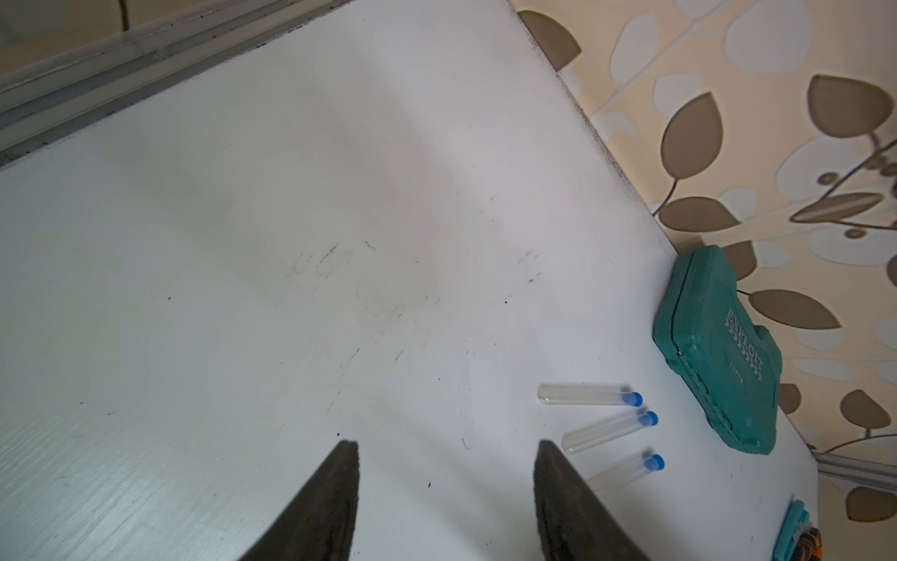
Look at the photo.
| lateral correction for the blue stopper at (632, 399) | Right |
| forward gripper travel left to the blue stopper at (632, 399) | 218 millimeters |
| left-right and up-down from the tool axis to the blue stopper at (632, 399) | Right by 227 millimeters; down by 207 millimeters |
